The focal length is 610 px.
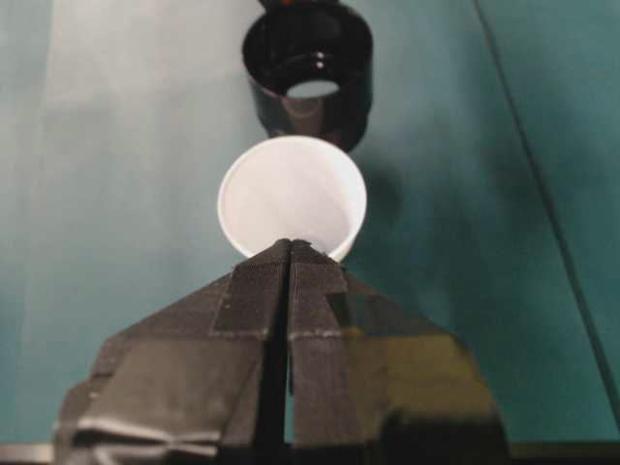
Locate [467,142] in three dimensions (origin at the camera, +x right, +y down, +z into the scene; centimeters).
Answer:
(9.7, -7.9, 40.6)

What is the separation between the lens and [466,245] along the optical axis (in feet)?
1.226

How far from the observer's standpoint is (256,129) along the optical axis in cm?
42.7

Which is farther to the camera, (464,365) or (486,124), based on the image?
(486,124)

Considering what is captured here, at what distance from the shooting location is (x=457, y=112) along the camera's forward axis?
16.43 inches

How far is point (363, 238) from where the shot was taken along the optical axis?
382 mm

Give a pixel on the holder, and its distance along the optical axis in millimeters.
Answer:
[291,111], 332 millimeters

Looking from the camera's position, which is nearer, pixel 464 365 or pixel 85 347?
pixel 464 365

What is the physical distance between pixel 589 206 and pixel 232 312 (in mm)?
354

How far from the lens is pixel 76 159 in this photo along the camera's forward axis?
1.410 feet

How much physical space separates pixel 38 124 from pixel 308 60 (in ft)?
0.703

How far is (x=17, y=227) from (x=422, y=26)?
0.325m

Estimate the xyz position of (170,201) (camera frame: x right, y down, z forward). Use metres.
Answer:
(-0.101, -0.040, 0.407)

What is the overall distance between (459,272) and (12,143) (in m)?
0.333

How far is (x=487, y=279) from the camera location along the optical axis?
1.191 ft

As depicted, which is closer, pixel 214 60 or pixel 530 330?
pixel 530 330

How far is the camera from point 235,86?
44.5 cm

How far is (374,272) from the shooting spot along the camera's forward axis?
0.371m

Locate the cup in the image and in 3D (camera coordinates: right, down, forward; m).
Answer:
(291, 198), at (-0.019, -0.038, 0.369)
